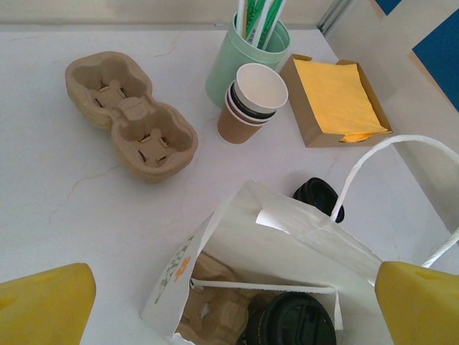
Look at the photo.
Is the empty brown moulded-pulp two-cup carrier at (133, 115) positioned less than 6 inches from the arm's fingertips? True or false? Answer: false
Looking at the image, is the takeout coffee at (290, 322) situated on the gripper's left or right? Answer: Easy: right.
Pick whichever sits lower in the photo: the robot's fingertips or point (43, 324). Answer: In the photo, point (43, 324) appears lower than the robot's fingertips.
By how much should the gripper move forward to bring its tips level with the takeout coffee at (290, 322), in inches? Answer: About 5.1 inches.
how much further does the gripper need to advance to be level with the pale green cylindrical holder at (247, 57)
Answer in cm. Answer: Roughly 41.2 centimetres.
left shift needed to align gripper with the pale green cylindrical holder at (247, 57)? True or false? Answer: false
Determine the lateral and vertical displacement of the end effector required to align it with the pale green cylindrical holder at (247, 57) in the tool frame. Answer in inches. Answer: It's 0.9 inches right and 1.6 inches up.
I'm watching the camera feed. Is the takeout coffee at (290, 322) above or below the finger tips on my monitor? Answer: In the image, the takeout coffee at (290, 322) is below the finger tips.
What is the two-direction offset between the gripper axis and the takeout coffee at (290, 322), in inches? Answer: The gripper should go 2.4 inches right and 7.9 inches down.
